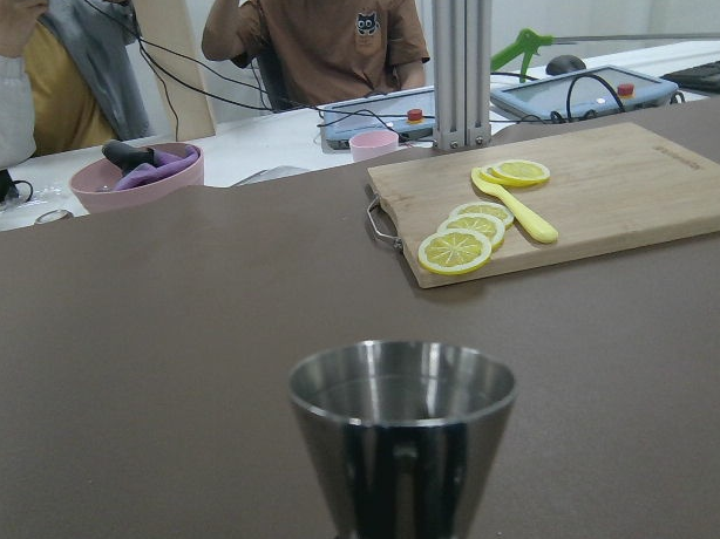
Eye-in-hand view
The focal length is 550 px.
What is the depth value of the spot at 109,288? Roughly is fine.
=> 0.51 meters
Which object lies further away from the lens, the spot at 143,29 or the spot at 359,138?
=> The spot at 143,29
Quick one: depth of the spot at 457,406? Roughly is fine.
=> 0.15 meters
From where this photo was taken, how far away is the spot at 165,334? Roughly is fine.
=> 0.44 meters
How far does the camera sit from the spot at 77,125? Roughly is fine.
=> 1.37 meters
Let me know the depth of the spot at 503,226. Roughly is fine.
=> 0.47 meters
